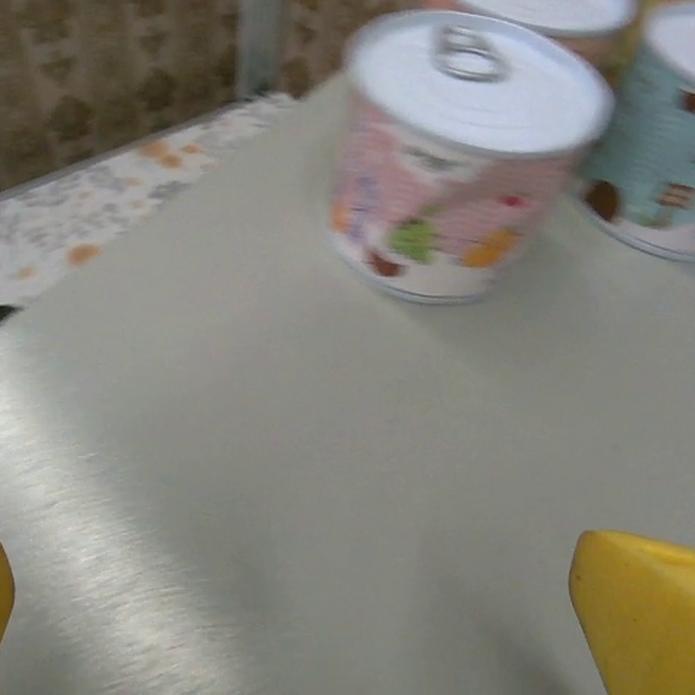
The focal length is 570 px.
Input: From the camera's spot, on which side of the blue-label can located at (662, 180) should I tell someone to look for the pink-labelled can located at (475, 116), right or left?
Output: left
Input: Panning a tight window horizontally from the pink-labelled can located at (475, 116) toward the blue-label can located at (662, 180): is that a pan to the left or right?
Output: right
